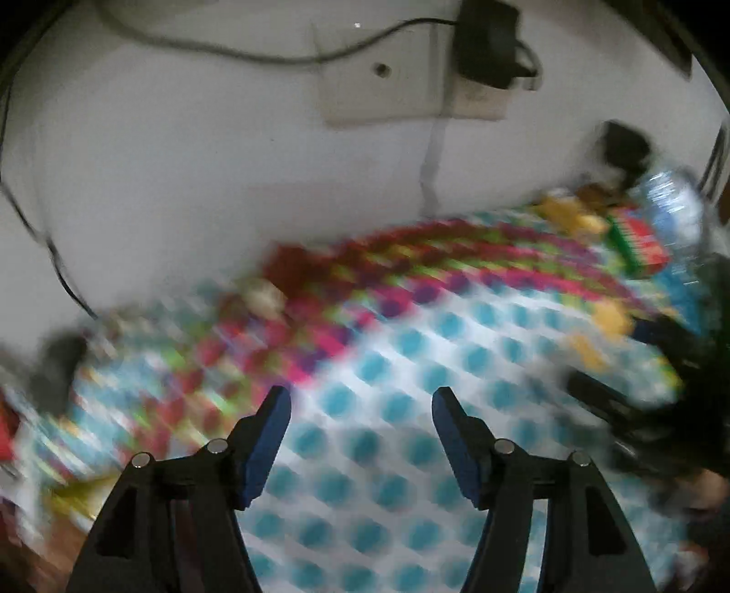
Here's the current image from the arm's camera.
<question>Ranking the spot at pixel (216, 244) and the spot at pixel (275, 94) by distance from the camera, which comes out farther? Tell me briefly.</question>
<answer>Farther: the spot at pixel (216, 244)</answer>
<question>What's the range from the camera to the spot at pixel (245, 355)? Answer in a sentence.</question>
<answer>That's 202 mm.</answer>
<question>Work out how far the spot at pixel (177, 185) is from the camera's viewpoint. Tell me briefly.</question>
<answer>166 mm from the camera.</answer>
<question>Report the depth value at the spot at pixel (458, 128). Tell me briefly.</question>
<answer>Around 193 mm.</answer>
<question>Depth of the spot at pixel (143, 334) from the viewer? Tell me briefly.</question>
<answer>Estimated at 217 mm.</answer>
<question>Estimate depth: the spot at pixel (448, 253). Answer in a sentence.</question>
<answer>The spot at pixel (448, 253) sits about 244 mm away.</answer>
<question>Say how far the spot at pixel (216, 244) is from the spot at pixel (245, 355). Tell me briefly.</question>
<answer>Around 106 mm.</answer>
